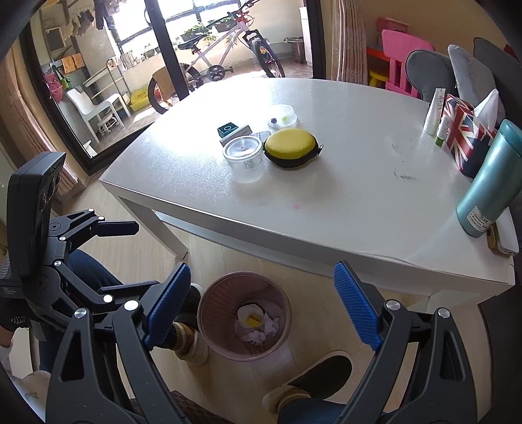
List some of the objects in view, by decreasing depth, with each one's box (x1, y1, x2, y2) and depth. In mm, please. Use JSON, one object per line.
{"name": "bicycle", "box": [147, 0, 285, 114], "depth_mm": 1304}
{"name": "pink trash can", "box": [197, 272, 291, 362], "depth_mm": 488}
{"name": "clear plastic container", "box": [267, 104, 297, 134], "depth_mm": 348}
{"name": "small teal box", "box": [218, 122, 238, 138], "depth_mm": 342}
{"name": "clear plastic container", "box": [223, 136, 263, 182], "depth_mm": 287}

